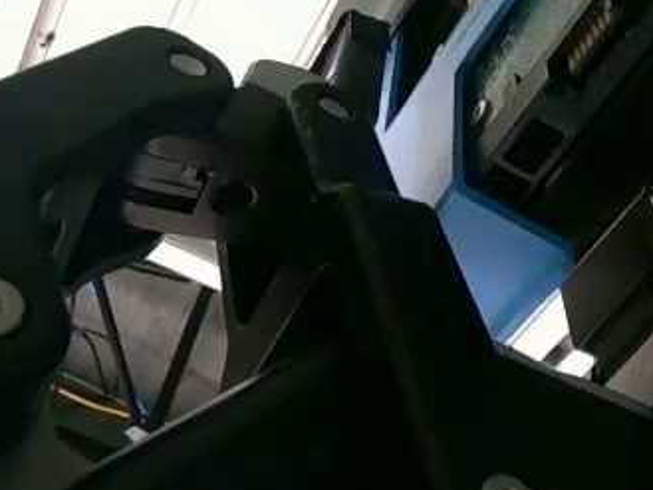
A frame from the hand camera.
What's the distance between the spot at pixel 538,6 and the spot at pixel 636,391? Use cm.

My estimate is 5.9 cm.

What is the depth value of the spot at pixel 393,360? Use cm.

Around 7.5 cm.

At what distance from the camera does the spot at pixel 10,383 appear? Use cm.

Somewhere near 6.4 cm.

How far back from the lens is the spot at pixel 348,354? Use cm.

About 8.2 cm from the camera.

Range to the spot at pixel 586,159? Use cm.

The camera is 10.6 cm from the spot at pixel 586,159.

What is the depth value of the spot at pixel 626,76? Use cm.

9.8 cm, roughly.

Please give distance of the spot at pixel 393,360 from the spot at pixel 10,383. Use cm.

Just about 3.2 cm.

